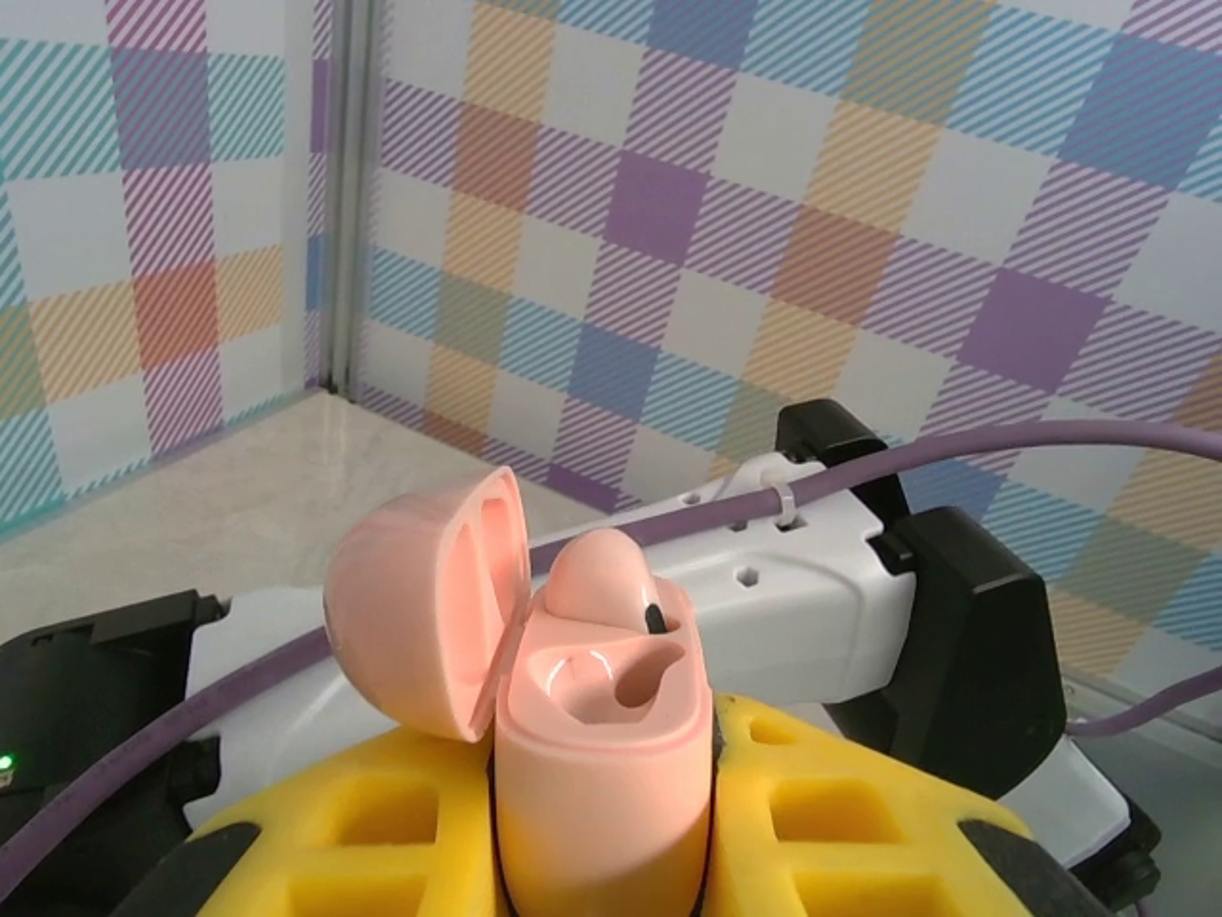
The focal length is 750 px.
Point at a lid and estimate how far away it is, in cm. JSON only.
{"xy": [426, 591], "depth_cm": 6.5}
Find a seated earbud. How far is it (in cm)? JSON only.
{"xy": [600, 581], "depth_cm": 8.6}
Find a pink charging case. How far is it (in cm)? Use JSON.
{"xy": [600, 702], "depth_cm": 7.5}
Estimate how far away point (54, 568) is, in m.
0.560
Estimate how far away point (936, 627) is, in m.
0.189
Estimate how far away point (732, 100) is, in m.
0.655
